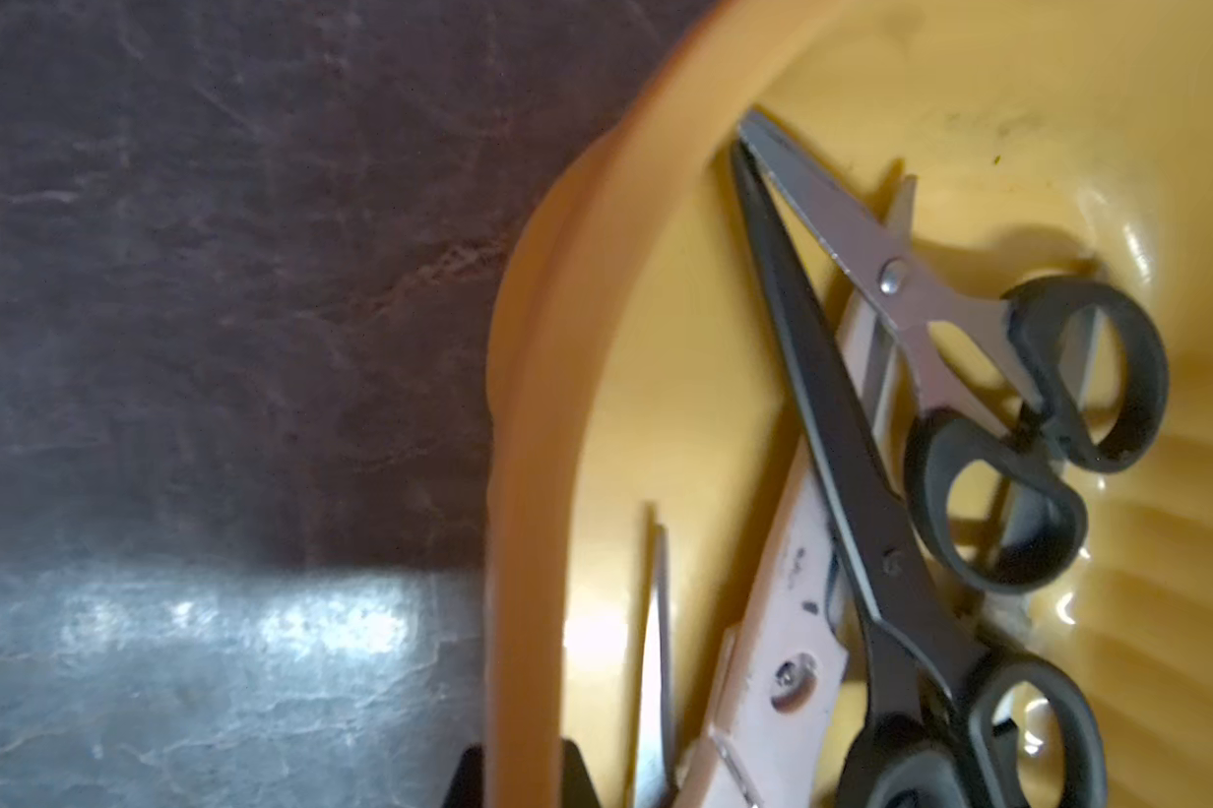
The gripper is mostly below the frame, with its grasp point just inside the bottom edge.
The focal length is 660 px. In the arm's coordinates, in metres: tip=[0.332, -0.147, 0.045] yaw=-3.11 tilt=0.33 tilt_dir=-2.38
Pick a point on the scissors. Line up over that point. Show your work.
Scissors: pixel (1015, 327)
Spot straight below the gripper: (478, 636)
Gap right in the image ≈ 0.098 m
Gap up in the image ≈ 0.054 m
Image right, in the arm's axes = (cos(yaw), sin(yaw)) = (cos(-3.11), sin(-3.11)) = (-1.000, -0.032)
Image up, in the arm's axes = (-sin(yaw), cos(yaw)) = (0.032, -1.000)
Move = gap right * image right + gap up * image up = 0.098 * (-1.000, -0.032) + 0.054 * (0.032, -1.000) = (-0.096, -0.057) m
Target = tip + move = (0.332, -0.147) + (-0.096, -0.057) = (0.236, -0.204) m
Distance to move = sqrt((-0.096)^2 + (-0.057)^2) = 0.112 m
Lined up already (within 0.02 m)? 0.112 >= 0.02, so no
